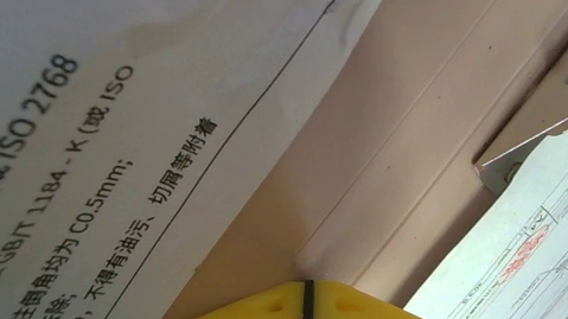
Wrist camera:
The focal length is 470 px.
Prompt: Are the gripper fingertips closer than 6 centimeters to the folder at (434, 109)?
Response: Yes.

